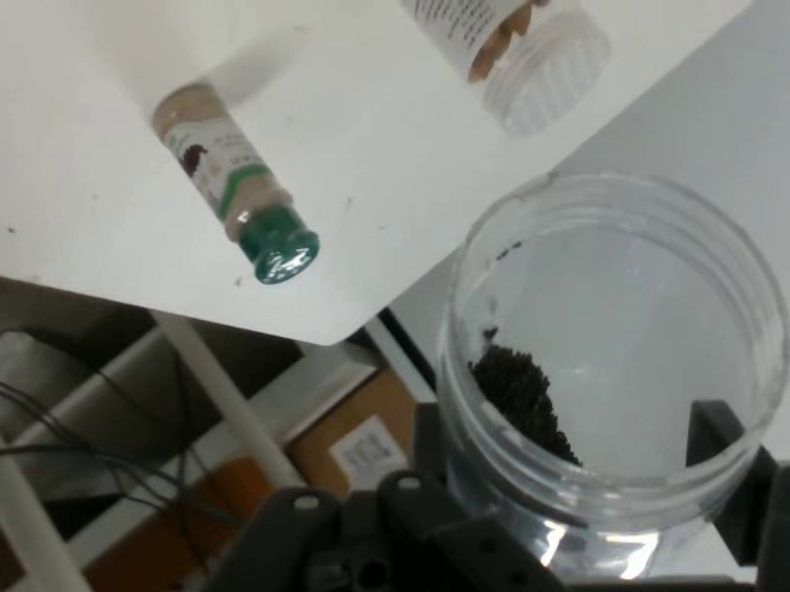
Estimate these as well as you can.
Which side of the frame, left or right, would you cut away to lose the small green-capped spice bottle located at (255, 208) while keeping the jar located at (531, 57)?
left

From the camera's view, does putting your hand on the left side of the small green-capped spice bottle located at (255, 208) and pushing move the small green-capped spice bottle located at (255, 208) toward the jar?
yes

